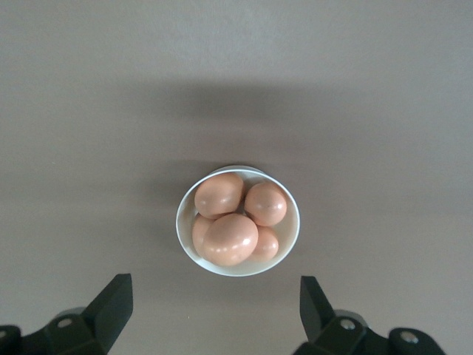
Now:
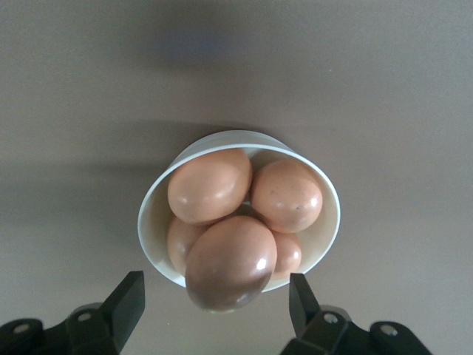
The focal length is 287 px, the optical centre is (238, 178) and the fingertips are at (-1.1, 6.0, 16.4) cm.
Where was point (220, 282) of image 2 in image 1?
[222, 248]
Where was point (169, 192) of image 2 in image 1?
[195, 198]
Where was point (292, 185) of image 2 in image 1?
[267, 195]
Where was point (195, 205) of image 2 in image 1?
[209, 205]
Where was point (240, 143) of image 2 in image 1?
[236, 170]
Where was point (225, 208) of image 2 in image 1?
[227, 207]
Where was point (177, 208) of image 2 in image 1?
[199, 207]
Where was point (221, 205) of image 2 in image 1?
[224, 206]
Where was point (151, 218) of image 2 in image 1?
[183, 217]
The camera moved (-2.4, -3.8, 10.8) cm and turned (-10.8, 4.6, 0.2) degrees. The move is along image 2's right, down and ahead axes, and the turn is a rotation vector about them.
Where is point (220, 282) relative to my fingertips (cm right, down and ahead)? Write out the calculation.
Same point in image 1: (222, 248)
Lens distortion: small
Without the rotation = (222, 248) rotated by (10.8, -4.6, -0.2) degrees = (200, 193)
Disparity in y = 193 - 282 = -89 px
Pixels from centre = 193 - 178 = 15 px
Depth = (focal length * move down - pixels from centre * move ahead) / disparity = (287 * (-3.8) - 15 * 10.8) / (-89) = (-1090.6 - 162) / (-89) = -1252.6 / (-89) = 14.1 cm
Right of the camera = (x - centre x) * depth / focal length = (220 - 238) * 14.1 / 287 = -0.9 cm
Down from the camera = (y - centre y) * depth / focal length = (282 - 178) * 14.1 / 287 = 5.1 cm
From the fingertips = (right, down, depth) - fingertips = (-0.9, 5.1, 14.1) - (-1.1, 6.0, 16.4) = (0.2, -0.9, -2.3) cm
Between the fingers? maybe
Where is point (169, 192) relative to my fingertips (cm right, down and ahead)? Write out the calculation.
Same point in image 1: (195, 198)
Lens distortion: small
Without the rotation = (195, 198) rotated by (10.8, -4.6, -0.2) degrees = (171, 144)
Disparity in y = 144 - 192 = -48 px
Pixels from centre = 144 - 178 = -34 px
Depth = (focal length * move down - pixels from centre * move ahead) / disparity = (287 * (-3.8) - (-34) * 10.8) / (-48) = (-1090.6 - (-367.2)) / (-48) = -723.4 / (-48) = 15.1 cm
Right of the camera = (x - centre x) * depth / focal length = (169 - 238) * 15.1 / 287 = -3.6 cm
Down from the camera = (y - centre y) * depth / focal length = (192 - 178) * 15.1 / 287 = 0.7 cm
From the fingertips = (right, down, depth) - fingertips = (-3.6, 0.7, 15.1) - (-1.1, 6.0, 16.4) = (-2.5, -5.3, -1.3) cm
Between the fingers? no
